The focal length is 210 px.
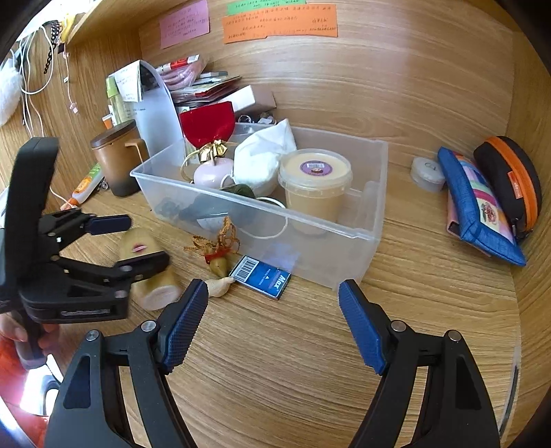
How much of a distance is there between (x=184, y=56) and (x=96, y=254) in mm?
421

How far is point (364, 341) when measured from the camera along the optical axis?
0.073 metres

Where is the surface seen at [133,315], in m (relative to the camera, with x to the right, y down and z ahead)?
(-0.128, 0.080, 0.156)

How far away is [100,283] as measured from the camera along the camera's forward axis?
0.353ft

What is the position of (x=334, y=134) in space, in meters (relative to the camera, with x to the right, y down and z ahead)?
(0.073, -0.110, 0.225)

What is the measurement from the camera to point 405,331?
6.5 centimetres

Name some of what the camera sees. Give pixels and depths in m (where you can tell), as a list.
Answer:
- blue staple box (262, 276): 0.178 m
- lidded tub (315, 183): 0.165 m
- blue pouch (479, 210)
- gold tasselled ornament (217, 248): 0.180 m
- clear plastic bin (344, 238)
- small shell (219, 286): 0.165 m

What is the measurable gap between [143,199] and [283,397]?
1.043 ft

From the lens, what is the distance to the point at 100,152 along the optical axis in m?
0.234

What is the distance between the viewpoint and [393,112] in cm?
26.1

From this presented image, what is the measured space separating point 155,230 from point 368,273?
0.244 m

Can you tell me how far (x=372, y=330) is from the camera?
6.9 centimetres

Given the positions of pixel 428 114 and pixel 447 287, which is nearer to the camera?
pixel 447 287

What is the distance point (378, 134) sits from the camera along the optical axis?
29.8 cm

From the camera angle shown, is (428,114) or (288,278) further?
(428,114)

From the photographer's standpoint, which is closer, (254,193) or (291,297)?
(291,297)

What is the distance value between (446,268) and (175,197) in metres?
0.287

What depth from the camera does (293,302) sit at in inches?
6.50
